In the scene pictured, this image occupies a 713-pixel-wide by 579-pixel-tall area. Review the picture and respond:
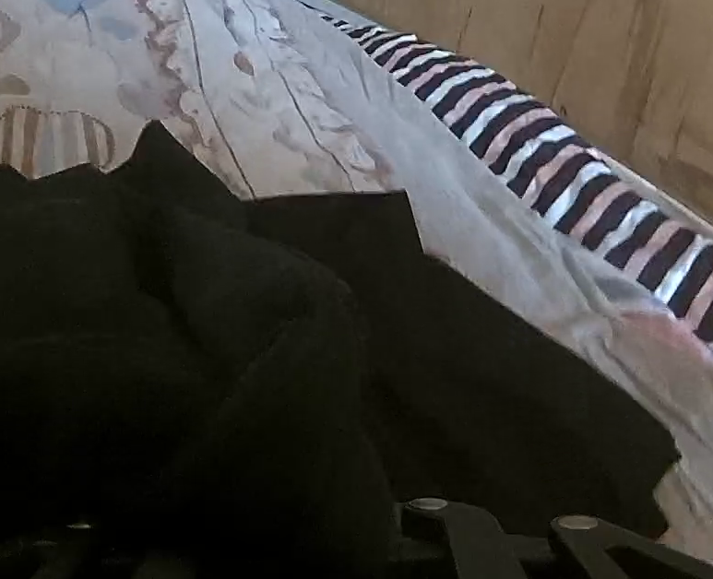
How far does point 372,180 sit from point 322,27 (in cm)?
28.3

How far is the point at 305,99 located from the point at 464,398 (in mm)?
299

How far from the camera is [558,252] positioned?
1.474ft

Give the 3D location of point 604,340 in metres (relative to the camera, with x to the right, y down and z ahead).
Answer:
(0.136, 0.027, 0.361)

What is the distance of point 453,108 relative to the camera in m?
0.64

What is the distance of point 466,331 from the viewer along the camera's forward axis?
291mm

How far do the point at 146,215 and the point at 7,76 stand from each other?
0.22m

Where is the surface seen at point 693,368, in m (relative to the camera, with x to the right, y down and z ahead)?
(0.179, 0.041, 0.333)

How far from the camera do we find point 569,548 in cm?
8.8

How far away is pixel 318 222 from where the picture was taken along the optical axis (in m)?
0.34

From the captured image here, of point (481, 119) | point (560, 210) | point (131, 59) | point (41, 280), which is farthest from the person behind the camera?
point (481, 119)

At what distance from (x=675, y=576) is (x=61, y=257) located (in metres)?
0.27

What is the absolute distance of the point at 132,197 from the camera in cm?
32.0

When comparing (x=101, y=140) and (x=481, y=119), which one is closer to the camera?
(x=101, y=140)

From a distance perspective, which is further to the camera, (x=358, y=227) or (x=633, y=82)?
(x=633, y=82)

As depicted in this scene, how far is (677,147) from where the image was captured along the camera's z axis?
2.479 ft

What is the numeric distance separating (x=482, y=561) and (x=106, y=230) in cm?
25.4

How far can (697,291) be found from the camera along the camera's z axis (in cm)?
46.6

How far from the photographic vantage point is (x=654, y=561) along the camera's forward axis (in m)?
0.08

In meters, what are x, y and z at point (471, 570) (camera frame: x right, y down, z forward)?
(0.015, 0.036, 0.082)

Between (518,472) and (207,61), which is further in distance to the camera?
(207,61)

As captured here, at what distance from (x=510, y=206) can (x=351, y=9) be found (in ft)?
2.85

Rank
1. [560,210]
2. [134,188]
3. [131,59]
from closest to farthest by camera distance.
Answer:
[134,188] → [131,59] → [560,210]
